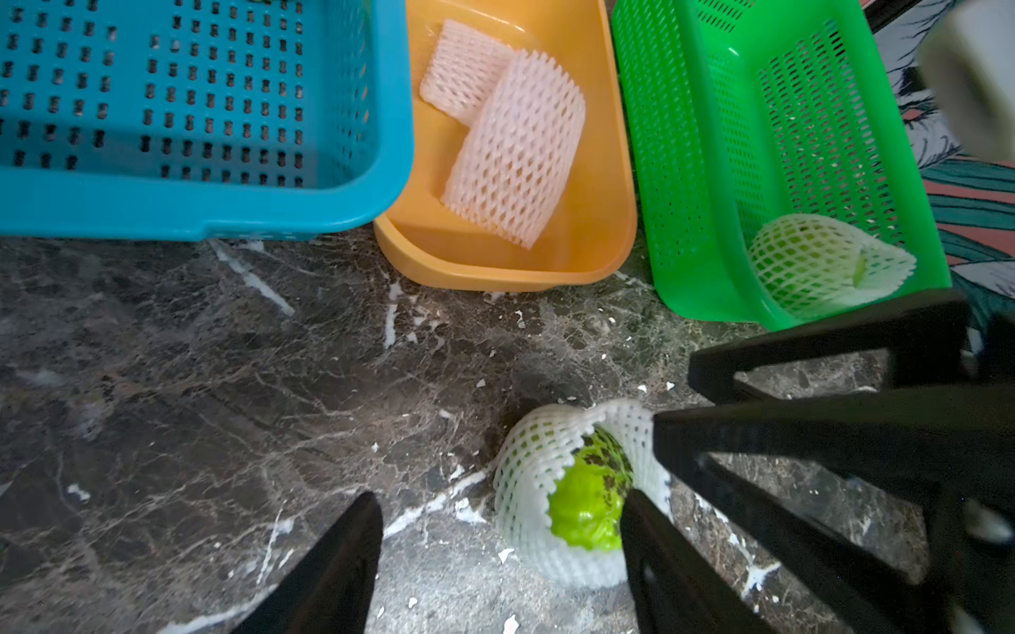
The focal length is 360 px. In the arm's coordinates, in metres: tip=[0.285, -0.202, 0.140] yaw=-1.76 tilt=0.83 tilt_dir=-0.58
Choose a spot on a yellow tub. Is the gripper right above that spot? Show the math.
Yellow tub: at (449, 267)
Spot straight below the gripper: (414, 461)
Error right in the image ≈ -0.001 m
Error up in the image ≈ 0.086 m
Image right, in the arm's axes = (cos(yaw), sin(yaw)) = (cos(-1.76), sin(-1.76)) = (-0.188, -0.982)
Image up, in the arm's axes = (-sin(yaw), cos(yaw)) = (0.982, -0.188)
Move = error right · image right + error up · image up = -0.001 · (-0.188, -0.982) + 0.086 · (0.982, -0.188) = (0.085, -0.015) m
Goal = tip + move = (0.285, -0.202) + (0.085, -0.015) = (0.370, -0.217) m
Distance to move = √(0.085² + (-0.015)²) = 0.086 m
Lined up (within 0.02 m)? 0.086 ≥ 0.02, so no
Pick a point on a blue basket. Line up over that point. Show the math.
Blue basket: at (192, 120)
Spot straight below the gripper: (414, 461)
Error right in the image ≈ -0.136 m
Error up in the image ≈ 0.174 m
Image right, in the arm's axes = (cos(yaw), sin(yaw)) = (cos(-1.76), sin(-1.76)) = (-0.188, -0.982)
Image up, in the arm's axes = (-sin(yaw), cos(yaw)) = (0.982, -0.188)
Move = error right · image right + error up · image up = -0.136 · (-0.188, -0.982) + 0.174 · (0.982, -0.188) = (0.196, 0.101) m
Goal = tip + move = (0.285, -0.202) + (0.196, 0.101) = (0.481, -0.101) m
Distance to move = √(0.196² + 0.101²) = 0.220 m
Lined up to begin with (within 0.02 m)? 0.220 ≥ 0.02, so no
